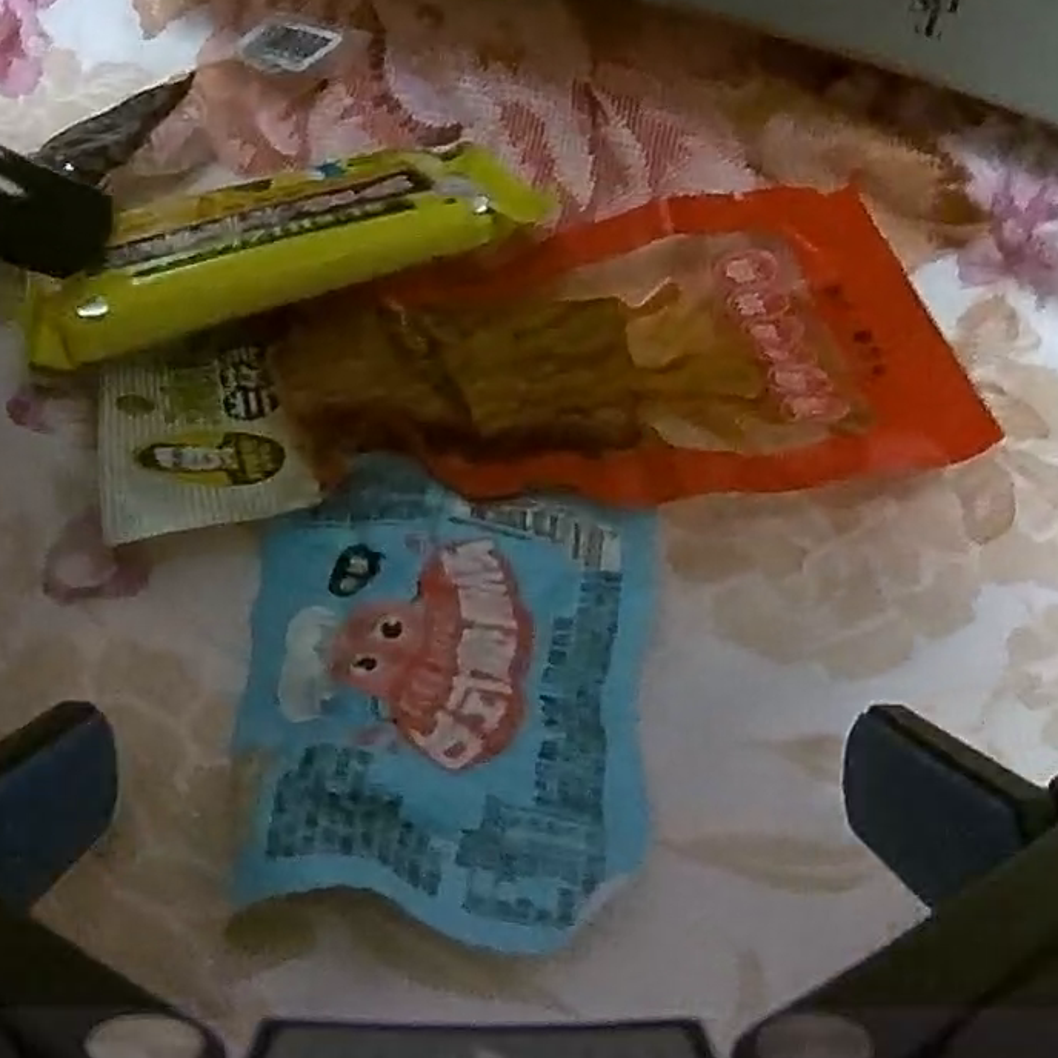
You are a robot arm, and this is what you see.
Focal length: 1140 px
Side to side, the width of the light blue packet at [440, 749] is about 6.0 cm.
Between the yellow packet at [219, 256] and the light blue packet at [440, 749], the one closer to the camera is the light blue packet.
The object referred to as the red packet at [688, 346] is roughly 12.8 cm long.
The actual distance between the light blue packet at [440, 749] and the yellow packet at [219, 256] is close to 11.0 cm.
